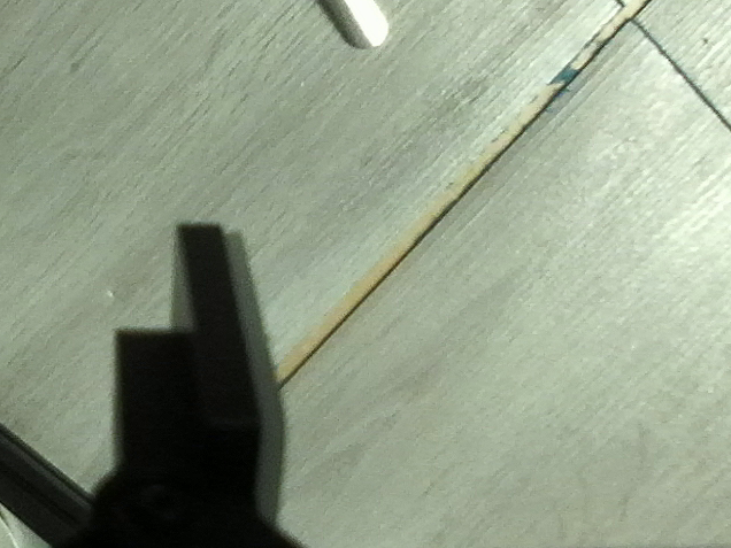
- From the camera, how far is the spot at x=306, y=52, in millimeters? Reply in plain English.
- The distance between the lens and the spot at x=306, y=52 is 490 mm.
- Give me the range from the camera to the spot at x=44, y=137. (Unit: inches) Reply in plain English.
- The distance between the lens and the spot at x=44, y=137 is 18.2 in.
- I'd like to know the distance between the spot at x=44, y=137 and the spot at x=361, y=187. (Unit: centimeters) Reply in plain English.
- The direct distance between the spot at x=44, y=137 and the spot at x=361, y=187 works out to 13.1 cm.
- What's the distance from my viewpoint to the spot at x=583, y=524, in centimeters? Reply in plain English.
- The camera sees the spot at x=583, y=524 at a depth of 59.7 cm.
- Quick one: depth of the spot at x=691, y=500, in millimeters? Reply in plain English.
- The camera is separated from the spot at x=691, y=500 by 613 mm.
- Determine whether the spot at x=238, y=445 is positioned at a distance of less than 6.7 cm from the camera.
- no
